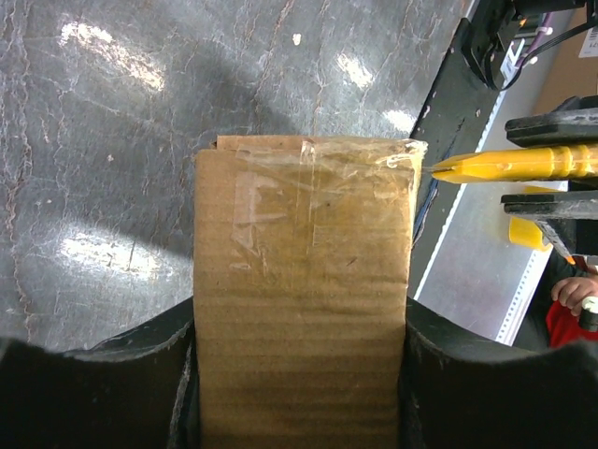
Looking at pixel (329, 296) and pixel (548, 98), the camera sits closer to pixel (329, 296).
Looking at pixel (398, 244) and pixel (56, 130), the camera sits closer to pixel (398, 244).
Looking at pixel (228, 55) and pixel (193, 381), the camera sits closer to pixel (193, 381).
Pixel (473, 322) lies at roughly 561 mm from the camera.
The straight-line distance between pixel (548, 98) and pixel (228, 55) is 460 mm.
